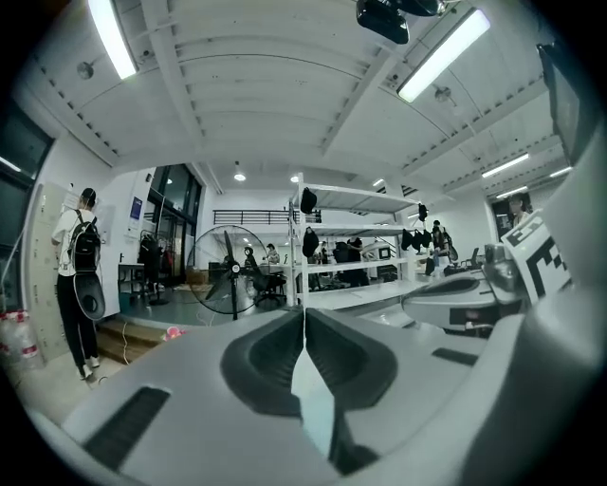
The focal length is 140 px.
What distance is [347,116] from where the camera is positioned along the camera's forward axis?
135.9 cm

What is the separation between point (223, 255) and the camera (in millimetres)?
1182

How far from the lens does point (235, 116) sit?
1.387 meters

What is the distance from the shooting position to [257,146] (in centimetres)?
189.3

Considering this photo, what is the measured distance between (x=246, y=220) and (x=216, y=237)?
6.191m

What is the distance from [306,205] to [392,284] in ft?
5.971

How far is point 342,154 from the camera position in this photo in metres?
2.250

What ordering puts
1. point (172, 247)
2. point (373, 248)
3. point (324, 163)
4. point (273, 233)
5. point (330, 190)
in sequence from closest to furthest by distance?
point (330, 190) → point (373, 248) → point (324, 163) → point (172, 247) → point (273, 233)

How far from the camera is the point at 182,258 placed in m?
4.262

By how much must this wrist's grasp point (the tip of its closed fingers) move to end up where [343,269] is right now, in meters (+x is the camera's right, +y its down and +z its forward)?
(0.399, 0.240, 1.263)

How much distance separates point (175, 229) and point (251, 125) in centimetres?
447.7

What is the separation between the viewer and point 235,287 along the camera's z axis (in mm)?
1200

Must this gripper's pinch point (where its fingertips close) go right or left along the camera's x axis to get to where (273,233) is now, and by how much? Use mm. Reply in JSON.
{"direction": "left", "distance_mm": 1462}

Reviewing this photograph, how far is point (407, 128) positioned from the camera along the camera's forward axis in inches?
61.14

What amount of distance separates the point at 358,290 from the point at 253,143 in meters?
2.595

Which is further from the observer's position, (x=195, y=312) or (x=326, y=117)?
(x=195, y=312)

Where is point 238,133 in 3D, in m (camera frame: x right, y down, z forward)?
(-0.922, -1.528, 1.680)

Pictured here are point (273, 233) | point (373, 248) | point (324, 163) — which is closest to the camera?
point (373, 248)

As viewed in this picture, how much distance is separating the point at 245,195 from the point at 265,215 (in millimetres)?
1512

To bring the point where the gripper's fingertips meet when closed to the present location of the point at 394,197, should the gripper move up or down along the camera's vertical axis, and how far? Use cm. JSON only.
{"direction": "up", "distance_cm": 61.9}

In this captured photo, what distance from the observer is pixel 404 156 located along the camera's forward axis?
220.8cm

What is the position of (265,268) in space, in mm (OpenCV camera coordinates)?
(-381, 291, 1410)

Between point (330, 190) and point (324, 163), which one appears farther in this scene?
point (324, 163)

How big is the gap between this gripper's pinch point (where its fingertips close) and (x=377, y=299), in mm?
1658

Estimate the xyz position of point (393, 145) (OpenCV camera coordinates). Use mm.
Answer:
(1568, -1631, 1979)

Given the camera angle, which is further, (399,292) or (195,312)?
(195,312)

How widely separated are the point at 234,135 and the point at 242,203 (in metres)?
5.553
